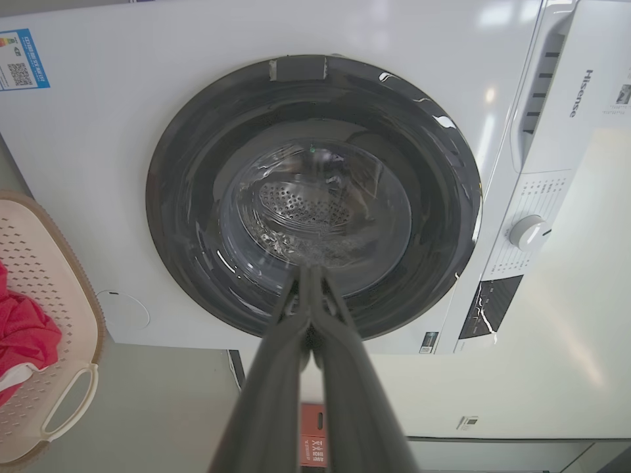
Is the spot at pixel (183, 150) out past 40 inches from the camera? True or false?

False

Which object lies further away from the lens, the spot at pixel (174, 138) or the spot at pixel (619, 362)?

Between the spot at pixel (174, 138) and the spot at pixel (619, 362), the greater distance from the camera belongs to the spot at pixel (619, 362).

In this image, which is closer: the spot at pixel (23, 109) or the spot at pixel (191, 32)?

The nearer to the camera, of the spot at pixel (23, 109) and the spot at pixel (191, 32), is the spot at pixel (191, 32).

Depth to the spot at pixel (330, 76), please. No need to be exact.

The depth at the spot at pixel (330, 76) is 13 inches.

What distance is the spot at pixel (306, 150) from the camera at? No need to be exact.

The range from the camera to the spot at pixel (306, 150) is 17 inches.

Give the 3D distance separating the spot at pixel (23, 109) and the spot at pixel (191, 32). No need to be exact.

The straight-line distance between the spot at pixel (23, 109) and the spot at pixel (191, 32) is 10 inches.

